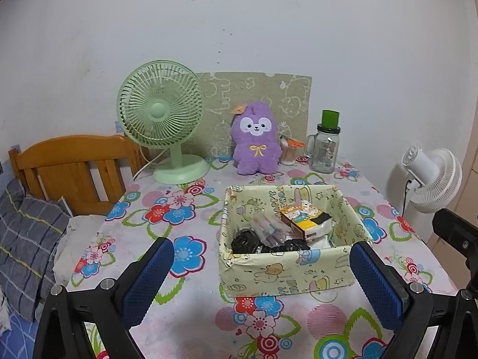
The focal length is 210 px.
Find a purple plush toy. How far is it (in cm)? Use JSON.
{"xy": [257, 151], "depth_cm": 57.9}
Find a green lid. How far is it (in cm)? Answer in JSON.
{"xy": [330, 117], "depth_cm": 55.7}
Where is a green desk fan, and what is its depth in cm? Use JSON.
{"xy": [159, 100], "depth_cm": 39.3}
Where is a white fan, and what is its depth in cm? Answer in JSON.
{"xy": [437, 173], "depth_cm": 61.5}
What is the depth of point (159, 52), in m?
0.524
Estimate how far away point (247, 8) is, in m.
0.493
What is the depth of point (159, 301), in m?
0.244
